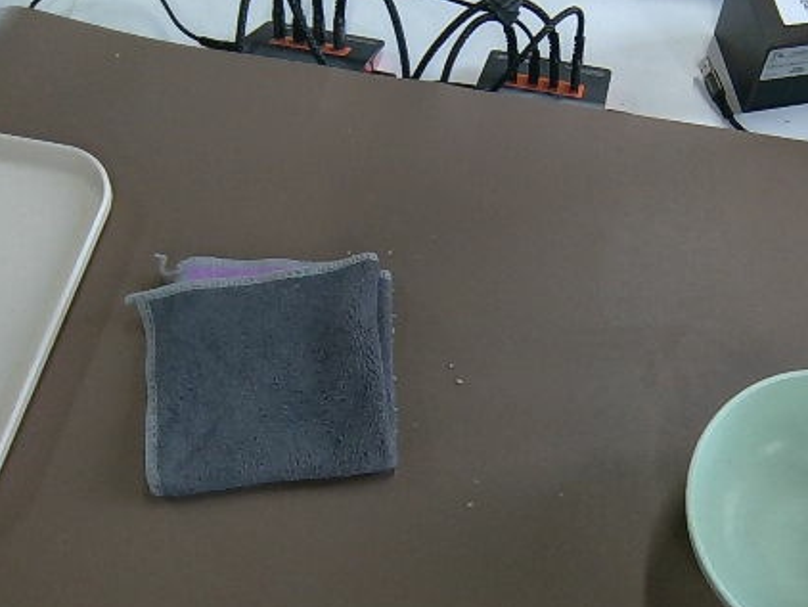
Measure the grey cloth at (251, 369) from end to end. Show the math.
True size: about 12.5 cm
Edges: (147, 381), (391, 354)
Size in pixels = sqrt((391 - 147)^2 + (381 - 354)^2) = 245 px
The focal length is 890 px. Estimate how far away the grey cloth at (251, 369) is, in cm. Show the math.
Distance from the camera = focal length * true size / size in pixels = 890 * 12.5 / 245 = 45.4 cm
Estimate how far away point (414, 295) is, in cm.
48.9
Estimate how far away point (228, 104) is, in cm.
53.1
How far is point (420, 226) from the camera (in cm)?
50.5
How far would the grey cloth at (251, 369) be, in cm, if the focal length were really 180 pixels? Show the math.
Distance from the camera = focal length * true size / size in pixels = 180 * 12.5 / 245 = 9.2 cm
